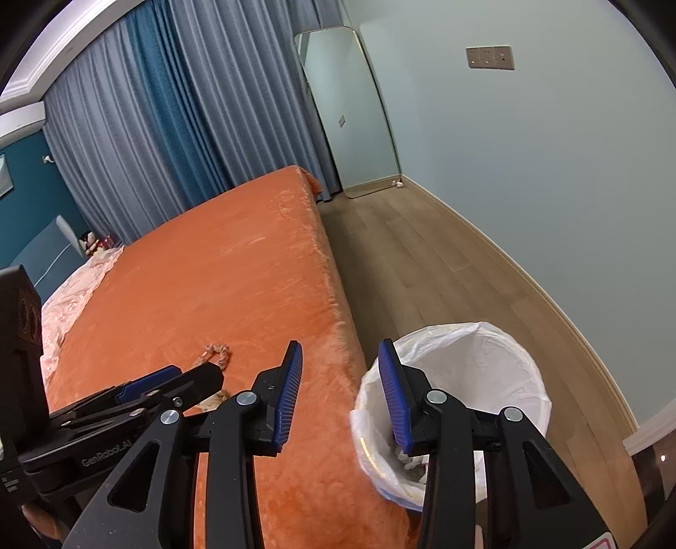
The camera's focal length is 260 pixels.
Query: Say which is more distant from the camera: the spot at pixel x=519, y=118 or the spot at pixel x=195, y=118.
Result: The spot at pixel x=195, y=118
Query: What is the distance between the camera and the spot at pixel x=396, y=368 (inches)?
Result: 3.8 inches
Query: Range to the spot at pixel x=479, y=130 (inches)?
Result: 33.1 inches
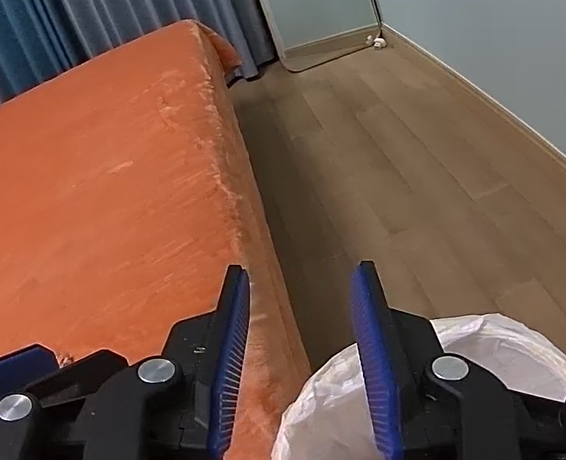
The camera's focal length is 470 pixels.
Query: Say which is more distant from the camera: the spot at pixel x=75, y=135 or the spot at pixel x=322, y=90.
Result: The spot at pixel x=322, y=90
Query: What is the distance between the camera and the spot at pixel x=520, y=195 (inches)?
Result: 43.3 inches
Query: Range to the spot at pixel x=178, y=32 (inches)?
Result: 52.4 inches
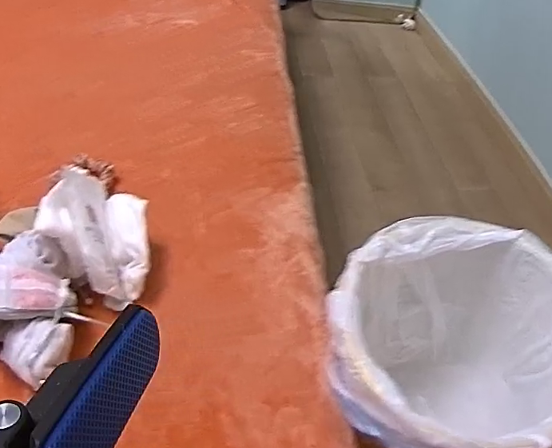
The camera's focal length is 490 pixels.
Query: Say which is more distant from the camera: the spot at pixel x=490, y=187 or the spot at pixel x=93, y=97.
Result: The spot at pixel x=490, y=187
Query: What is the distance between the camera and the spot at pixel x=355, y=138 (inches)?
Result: 52.0 inches
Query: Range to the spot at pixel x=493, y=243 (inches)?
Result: 15.8 inches
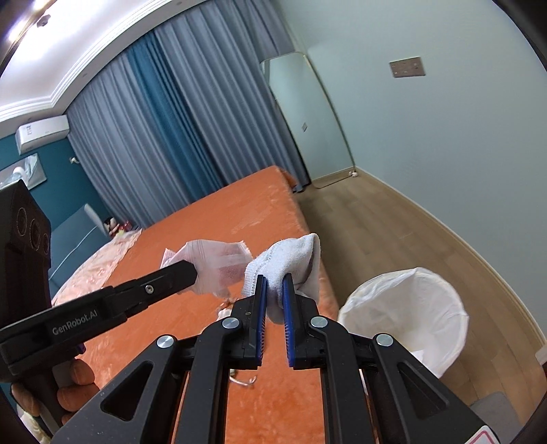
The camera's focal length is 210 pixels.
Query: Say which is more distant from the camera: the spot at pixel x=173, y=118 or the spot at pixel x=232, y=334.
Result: The spot at pixel x=173, y=118
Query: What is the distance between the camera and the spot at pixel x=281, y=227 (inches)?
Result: 30.7 inches
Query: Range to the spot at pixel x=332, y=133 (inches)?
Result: 74.0 inches
